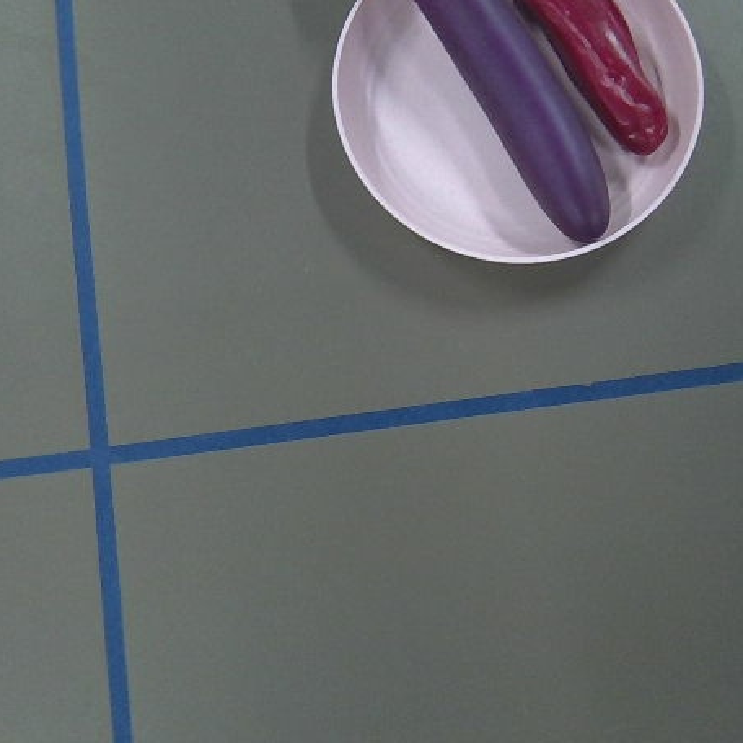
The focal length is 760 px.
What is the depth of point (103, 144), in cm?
43.7
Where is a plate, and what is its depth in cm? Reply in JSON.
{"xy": [419, 140], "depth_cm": 42.7}
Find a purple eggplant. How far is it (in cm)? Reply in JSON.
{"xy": [474, 18], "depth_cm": 38.7}
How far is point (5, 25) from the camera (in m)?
0.448
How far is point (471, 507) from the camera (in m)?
0.407
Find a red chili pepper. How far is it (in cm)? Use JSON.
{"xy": [582, 21], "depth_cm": 40.1}
